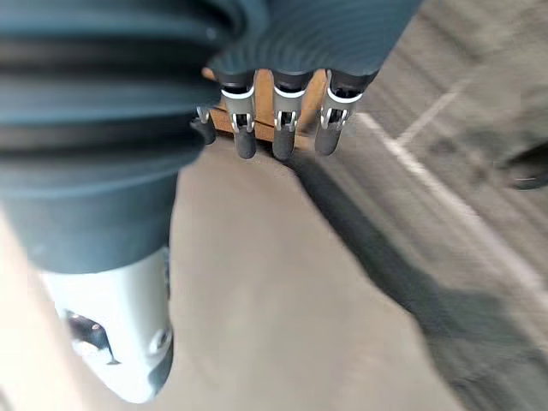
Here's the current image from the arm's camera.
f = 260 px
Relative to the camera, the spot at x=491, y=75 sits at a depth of 483 millimeters.
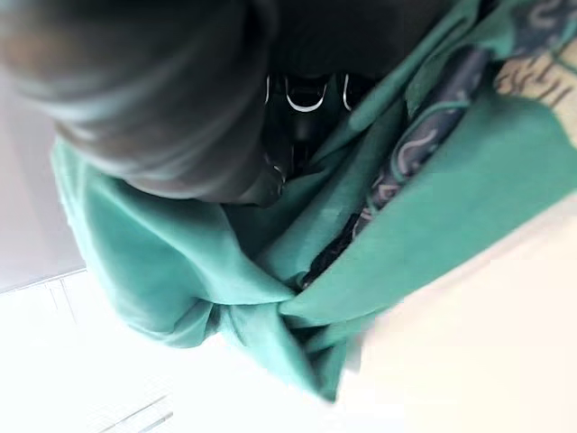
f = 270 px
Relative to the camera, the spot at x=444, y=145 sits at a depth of 75 millimeters.
